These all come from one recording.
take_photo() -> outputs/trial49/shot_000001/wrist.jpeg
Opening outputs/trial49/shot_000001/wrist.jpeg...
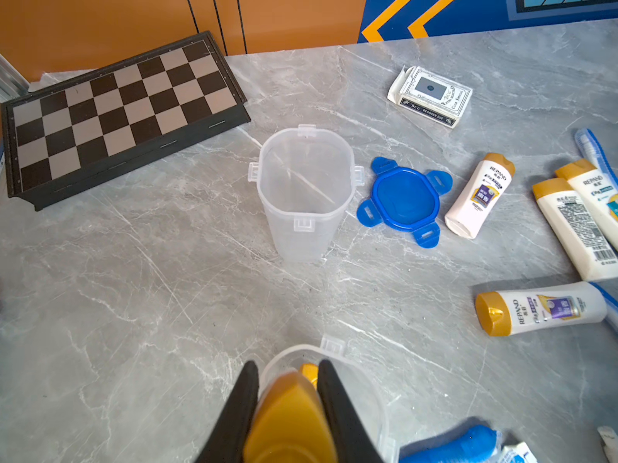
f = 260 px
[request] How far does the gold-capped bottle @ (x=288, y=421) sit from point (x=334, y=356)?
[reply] Approximately 227 mm.
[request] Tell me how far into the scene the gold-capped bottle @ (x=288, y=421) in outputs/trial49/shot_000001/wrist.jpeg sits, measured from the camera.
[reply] It's roughly 67 mm from the lens.
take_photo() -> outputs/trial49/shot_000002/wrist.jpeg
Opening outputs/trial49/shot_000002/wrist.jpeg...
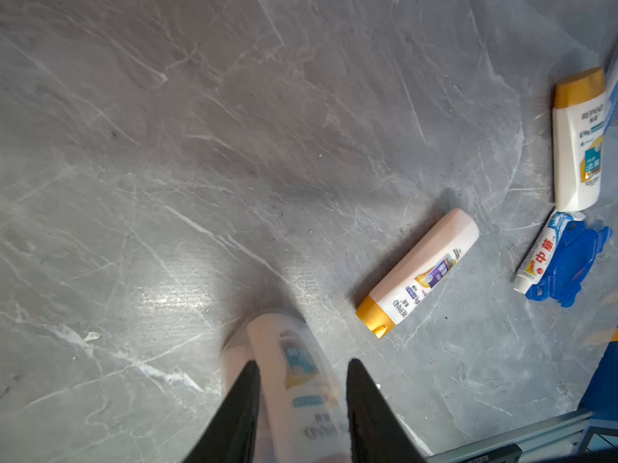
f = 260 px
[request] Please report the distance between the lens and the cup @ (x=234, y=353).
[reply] 181 mm or so.
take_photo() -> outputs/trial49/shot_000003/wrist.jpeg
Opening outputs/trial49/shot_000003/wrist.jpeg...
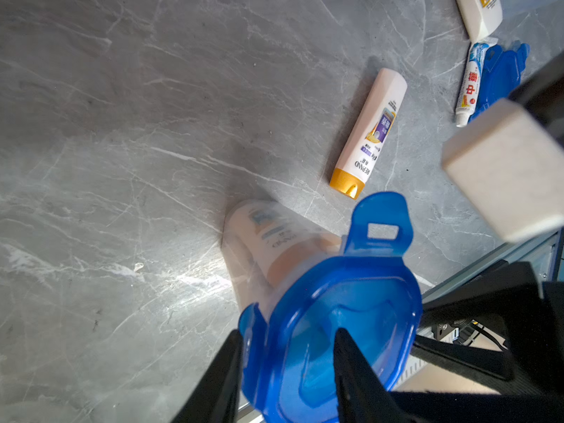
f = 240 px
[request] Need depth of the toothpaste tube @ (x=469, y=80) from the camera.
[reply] 281 mm or so.
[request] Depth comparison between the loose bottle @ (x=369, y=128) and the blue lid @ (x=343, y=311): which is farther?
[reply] The loose bottle is further away.
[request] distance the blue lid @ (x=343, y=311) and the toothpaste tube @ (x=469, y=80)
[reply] approx 335 mm
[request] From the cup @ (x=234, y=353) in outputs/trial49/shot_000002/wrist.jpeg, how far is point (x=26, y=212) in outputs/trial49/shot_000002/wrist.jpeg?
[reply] It's about 139 mm.
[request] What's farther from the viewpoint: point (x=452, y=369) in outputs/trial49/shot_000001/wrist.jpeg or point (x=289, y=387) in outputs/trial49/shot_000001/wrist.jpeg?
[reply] Farther: point (x=452, y=369) in outputs/trial49/shot_000001/wrist.jpeg
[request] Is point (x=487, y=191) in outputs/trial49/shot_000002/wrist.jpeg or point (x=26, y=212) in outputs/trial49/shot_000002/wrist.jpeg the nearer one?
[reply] Closer: point (x=26, y=212) in outputs/trial49/shot_000002/wrist.jpeg
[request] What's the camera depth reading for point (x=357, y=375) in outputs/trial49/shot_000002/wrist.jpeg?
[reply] Maybe 87 mm.
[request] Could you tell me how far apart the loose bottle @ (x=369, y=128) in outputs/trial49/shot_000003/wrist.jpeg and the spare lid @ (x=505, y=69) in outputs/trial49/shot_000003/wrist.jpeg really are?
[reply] Roughly 251 mm in a straight line.
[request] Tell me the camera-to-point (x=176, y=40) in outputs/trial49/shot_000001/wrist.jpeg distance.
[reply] About 412 mm.
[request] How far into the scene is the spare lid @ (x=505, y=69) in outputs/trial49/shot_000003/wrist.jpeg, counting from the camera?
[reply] Approximately 303 mm.
